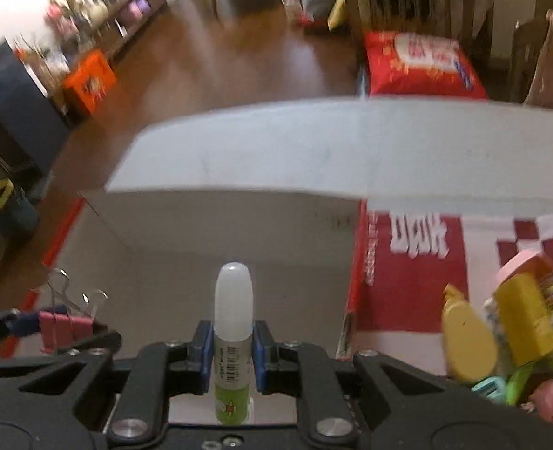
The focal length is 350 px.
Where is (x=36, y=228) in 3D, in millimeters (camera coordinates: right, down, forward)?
(-1310, 0, 1582)

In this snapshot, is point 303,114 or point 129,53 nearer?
point 303,114

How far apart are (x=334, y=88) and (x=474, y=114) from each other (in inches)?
57.49

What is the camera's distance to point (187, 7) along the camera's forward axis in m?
3.241

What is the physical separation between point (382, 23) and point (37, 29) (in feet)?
8.180

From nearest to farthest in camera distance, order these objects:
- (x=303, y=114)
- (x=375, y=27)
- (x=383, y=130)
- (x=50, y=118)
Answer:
(x=383, y=130), (x=303, y=114), (x=375, y=27), (x=50, y=118)

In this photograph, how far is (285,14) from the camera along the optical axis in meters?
2.518

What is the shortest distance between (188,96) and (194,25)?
1340 mm

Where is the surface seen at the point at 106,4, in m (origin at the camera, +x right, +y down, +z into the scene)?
(-1.578, -2.226, 2.624)

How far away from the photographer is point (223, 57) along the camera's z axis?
7.325 feet

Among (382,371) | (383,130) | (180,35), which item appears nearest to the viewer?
(382,371)

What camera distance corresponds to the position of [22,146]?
5.409ft

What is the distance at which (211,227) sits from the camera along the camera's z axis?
0.308m

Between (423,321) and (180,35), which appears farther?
(180,35)

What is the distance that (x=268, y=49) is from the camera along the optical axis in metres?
2.156

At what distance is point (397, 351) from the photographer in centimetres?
26.7

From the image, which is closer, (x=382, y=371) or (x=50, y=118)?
(x=382, y=371)

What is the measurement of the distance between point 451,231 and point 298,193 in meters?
0.180

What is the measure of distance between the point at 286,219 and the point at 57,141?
90.93 inches

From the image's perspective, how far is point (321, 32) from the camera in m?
2.174

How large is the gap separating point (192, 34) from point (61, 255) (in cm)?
294.7

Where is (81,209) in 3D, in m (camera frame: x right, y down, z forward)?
(-0.195, -0.018, 0.310)

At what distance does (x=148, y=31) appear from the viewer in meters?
3.035
